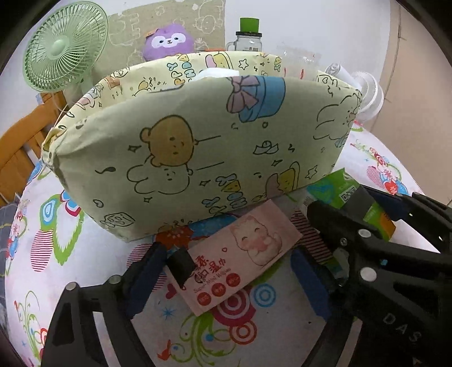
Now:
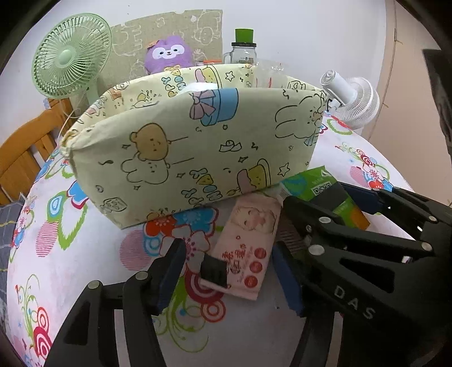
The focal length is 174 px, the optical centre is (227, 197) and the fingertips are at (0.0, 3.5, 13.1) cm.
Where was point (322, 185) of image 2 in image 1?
[348, 190]
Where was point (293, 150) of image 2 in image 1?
[324, 151]
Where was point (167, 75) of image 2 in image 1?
[174, 60]
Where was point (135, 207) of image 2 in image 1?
[144, 221]
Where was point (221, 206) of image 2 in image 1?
[243, 212]
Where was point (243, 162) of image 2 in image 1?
[276, 165]
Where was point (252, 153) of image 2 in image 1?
[287, 156]
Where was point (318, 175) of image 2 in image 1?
[342, 179]
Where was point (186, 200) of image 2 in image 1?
[206, 210]
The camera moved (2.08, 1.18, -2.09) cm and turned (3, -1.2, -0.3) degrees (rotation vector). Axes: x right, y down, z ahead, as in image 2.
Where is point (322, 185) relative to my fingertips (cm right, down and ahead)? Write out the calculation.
Same point in image 1: (348, 190)
Lens distortion: too large to triangulate
Depth by eye ≈ 12.6 cm
Right of the camera ≈ 7.6 cm
Down from the camera ≈ -1.0 cm
Offset = (right, down, depth) - fingertips = (7.6, -1.0, 12.6) - (0.0, 3.5, 13.1) = (7.6, -4.5, -0.5) cm
Is that point where the fingertips would close? no
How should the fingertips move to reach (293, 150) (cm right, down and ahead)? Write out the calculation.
Same point in image 1: (324, 151)
Lens distortion: too large to triangulate
Depth by eye ≈ 13.6 cm
Right of the camera ≈ 5.6 cm
Down from the camera ≈ -4.0 cm
Offset = (right, down, depth) - fingertips = (5.6, -4.0, 13.6) - (0.0, 3.5, 13.1) = (5.6, -7.5, 0.5) cm
Is that point where the fingertips would close? no
